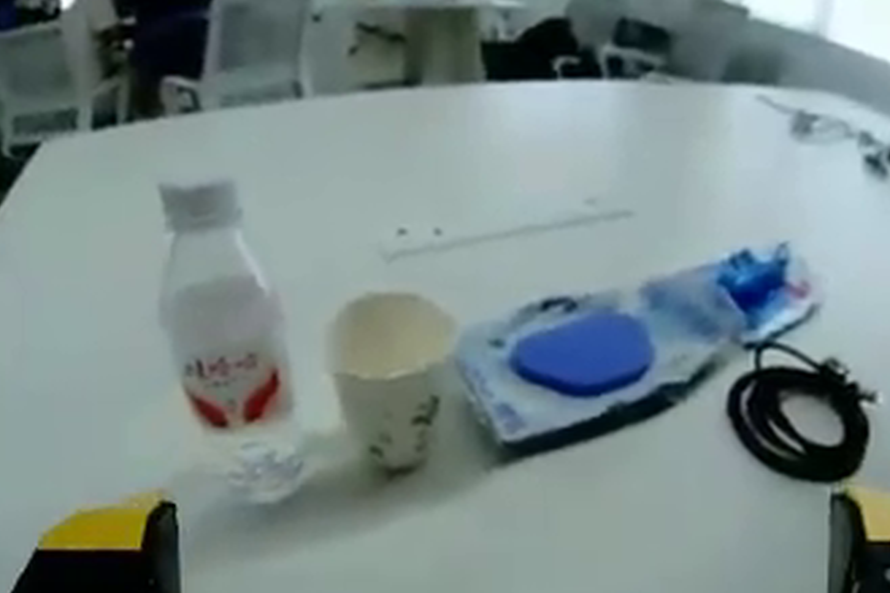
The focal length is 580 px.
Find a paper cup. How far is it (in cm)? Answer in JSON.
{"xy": [390, 377], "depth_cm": 25.9}
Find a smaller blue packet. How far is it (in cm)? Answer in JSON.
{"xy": [753, 282], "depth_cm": 46.3}
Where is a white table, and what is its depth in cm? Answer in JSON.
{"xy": [645, 166], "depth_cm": 78.1}
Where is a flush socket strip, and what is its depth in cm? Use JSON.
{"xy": [496, 236], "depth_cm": 56.0}
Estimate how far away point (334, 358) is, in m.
0.280
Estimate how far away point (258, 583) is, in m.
0.230
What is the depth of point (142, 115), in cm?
215.7
